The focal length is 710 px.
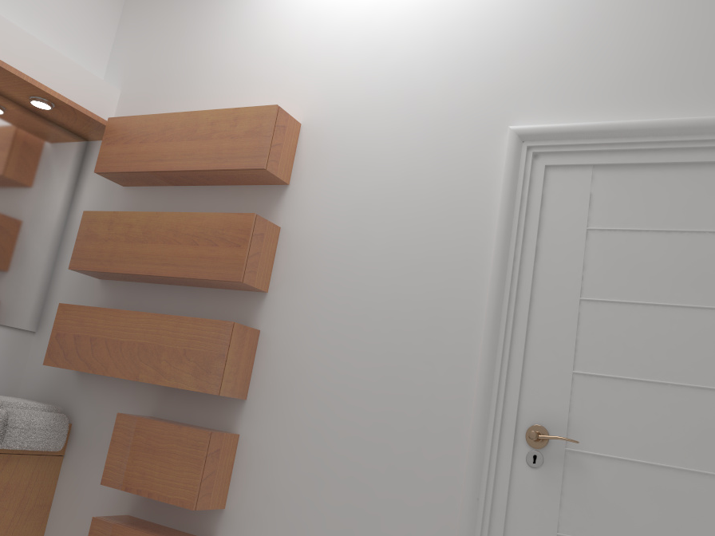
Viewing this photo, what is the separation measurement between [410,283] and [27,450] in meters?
1.57

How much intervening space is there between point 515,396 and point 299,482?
2.48ft

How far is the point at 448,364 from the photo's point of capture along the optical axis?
2148 millimetres

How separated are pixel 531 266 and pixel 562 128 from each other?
16.9 inches

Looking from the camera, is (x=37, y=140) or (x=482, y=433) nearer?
(x=482, y=433)

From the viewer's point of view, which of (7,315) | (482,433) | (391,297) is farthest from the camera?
(7,315)

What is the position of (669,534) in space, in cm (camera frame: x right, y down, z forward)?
(78, 66, 177)

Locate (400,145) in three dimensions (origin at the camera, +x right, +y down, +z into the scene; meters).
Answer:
(0.15, -0.42, 2.43)

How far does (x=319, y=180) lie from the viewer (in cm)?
255

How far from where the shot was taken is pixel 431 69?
246 cm

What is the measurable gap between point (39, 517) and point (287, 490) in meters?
1.08

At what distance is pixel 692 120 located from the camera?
6.39ft

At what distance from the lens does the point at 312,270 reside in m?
2.47

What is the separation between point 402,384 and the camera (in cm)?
220

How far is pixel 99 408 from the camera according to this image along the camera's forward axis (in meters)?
2.76

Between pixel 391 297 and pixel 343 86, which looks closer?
pixel 391 297

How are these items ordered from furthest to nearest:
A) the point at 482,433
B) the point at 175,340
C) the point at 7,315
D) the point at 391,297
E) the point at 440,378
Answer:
the point at 7,315 → the point at 175,340 → the point at 391,297 → the point at 440,378 → the point at 482,433

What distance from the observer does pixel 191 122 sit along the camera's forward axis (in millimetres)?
2704

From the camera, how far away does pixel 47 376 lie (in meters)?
2.94

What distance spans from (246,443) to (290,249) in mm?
685

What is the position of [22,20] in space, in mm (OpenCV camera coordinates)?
(-1385, -1025, 2911)

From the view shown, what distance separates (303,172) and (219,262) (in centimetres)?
46

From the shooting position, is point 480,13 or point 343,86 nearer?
point 480,13
